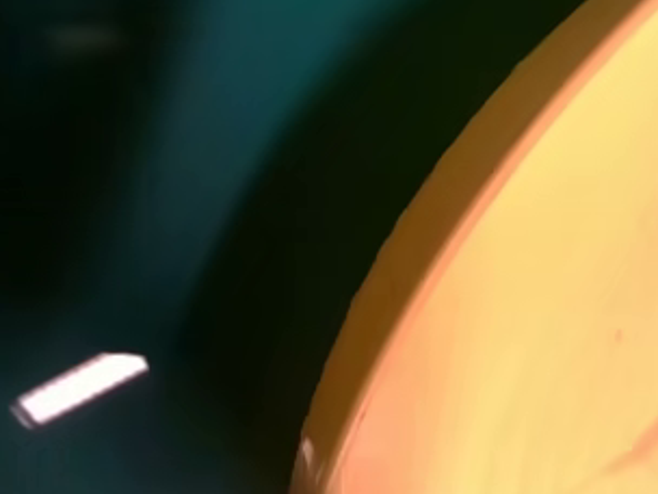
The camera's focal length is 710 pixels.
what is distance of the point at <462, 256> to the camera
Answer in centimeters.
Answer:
about 9.6 cm
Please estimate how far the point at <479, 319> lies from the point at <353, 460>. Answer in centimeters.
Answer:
about 2.7 cm
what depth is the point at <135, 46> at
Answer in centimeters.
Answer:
about 8.2 cm
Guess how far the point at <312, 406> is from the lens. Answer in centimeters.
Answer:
about 10.4 cm
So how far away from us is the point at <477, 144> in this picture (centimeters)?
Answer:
about 9.8 cm
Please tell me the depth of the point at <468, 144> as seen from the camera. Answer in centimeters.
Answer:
about 9.8 cm
